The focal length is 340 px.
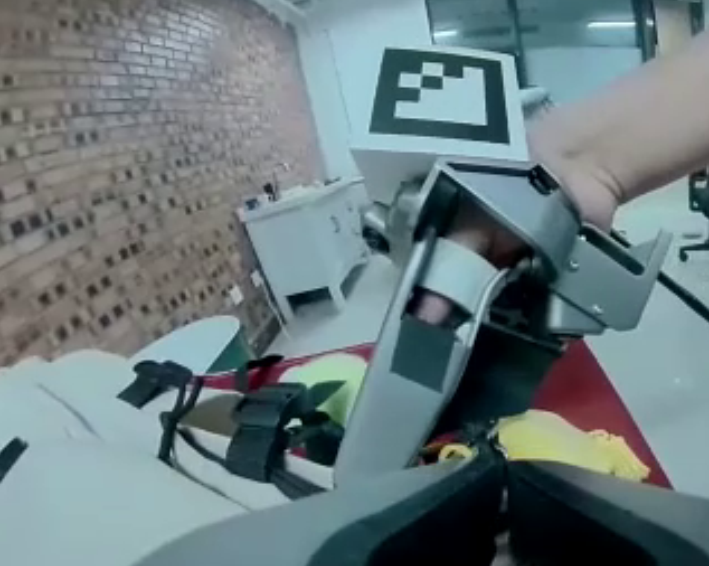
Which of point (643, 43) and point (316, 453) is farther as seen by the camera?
point (643, 43)

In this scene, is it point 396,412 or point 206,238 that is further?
point 206,238

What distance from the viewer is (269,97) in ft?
8.917

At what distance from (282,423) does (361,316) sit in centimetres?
202.1

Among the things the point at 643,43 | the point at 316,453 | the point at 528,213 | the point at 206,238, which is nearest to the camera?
the point at 528,213

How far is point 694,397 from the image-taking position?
2.471ft

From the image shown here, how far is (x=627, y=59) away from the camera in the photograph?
257.0 cm

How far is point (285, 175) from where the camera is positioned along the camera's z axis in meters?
2.850

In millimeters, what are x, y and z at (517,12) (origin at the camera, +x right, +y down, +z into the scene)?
(1451, -2955, 2774)

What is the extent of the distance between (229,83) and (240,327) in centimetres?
182.1

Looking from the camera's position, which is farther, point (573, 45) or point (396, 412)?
point (573, 45)

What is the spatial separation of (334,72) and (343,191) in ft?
5.119

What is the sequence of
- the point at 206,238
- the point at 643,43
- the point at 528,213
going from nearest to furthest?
the point at 528,213, the point at 206,238, the point at 643,43

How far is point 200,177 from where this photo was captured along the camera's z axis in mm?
1916

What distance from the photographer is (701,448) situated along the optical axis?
608 mm

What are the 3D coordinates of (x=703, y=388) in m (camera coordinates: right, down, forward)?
(1.231, 0.408, 0.757)

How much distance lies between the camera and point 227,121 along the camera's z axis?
2186 millimetres

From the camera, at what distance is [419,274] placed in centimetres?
12.6

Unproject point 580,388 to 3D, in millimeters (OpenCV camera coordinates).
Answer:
(172, 86, 218)

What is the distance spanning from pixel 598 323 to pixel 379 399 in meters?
0.102

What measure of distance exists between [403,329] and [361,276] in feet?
8.910

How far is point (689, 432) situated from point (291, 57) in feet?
13.320

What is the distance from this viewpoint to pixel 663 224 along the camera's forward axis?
6.226 feet
